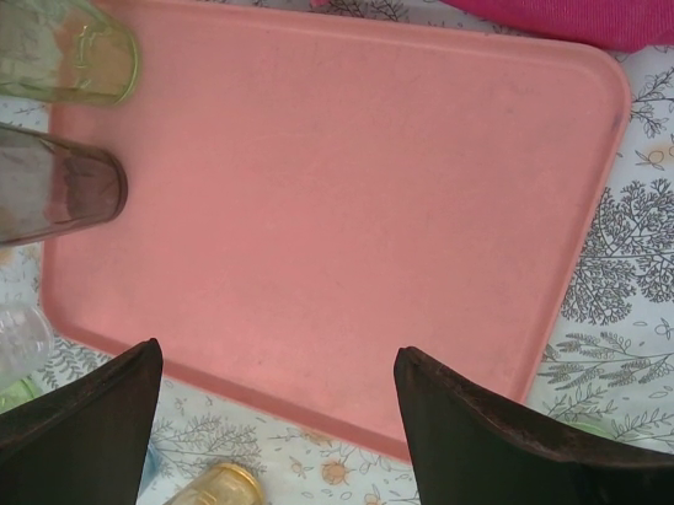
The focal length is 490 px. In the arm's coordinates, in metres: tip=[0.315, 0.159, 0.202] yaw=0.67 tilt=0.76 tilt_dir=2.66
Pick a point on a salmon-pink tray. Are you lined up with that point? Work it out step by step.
Salmon-pink tray: pixel (358, 189)
Where the gripper would land if it went straight down: (382, 273)
Offset right in the picture ~ -0.018 m
Offset up in the picture ~ 0.053 m
Picture right, in the arm's axes = (cos(yaw), sin(yaw)) = (cos(0.67), sin(0.67)) = (0.784, 0.621)
Picture up, in the arm's axes = (-sin(yaw), cos(yaw)) = (-0.621, 0.784)
Move = offset right * picture right + offset up * picture up = -0.018 * (0.784, 0.621) + 0.053 * (-0.621, 0.784) = (-0.047, 0.030) m
Goal = tip + move = (0.315, 0.159) + (-0.047, 0.030) = (0.268, 0.189) m
Length of the move = sqrt((-0.047)**2 + 0.030**2) = 0.056 m
Lined up (within 0.02 m)? 0.056 >= 0.02, so no
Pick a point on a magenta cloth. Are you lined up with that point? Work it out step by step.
Magenta cloth: pixel (626, 25)
Where the gripper would land if it went straight down: (382, 273)
Offset right in the picture ~ 0.118 m
Offset up in the picture ~ 0.134 m
Picture right, in the arm's axes = (cos(yaw), sin(yaw)) = (cos(0.67), sin(0.67)) = (0.784, 0.621)
Picture up, in the arm's axes = (-sin(yaw), cos(yaw)) = (-0.621, 0.784)
Move = offset right * picture right + offset up * picture up = 0.118 * (0.784, 0.621) + 0.134 * (-0.621, 0.784) = (0.009, 0.178) m
Goal = tip + move = (0.315, 0.159) + (0.009, 0.178) = (0.324, 0.337) m
Length of the move = sqrt(0.009**2 + 0.178**2) = 0.178 m
Lined up (within 0.02 m)? 0.178 >= 0.02, so no
